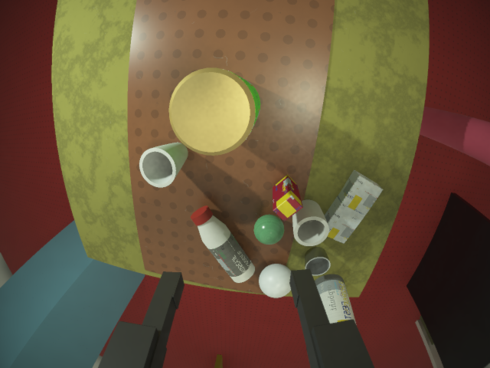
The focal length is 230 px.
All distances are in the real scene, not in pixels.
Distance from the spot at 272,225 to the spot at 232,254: 75 mm
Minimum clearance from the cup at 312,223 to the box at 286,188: 21 mm
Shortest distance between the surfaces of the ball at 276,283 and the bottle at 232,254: 11 mm
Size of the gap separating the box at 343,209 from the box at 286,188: 62 mm
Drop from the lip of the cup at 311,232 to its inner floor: 47 mm
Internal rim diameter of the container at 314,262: 37 mm
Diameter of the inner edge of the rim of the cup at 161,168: 39 mm
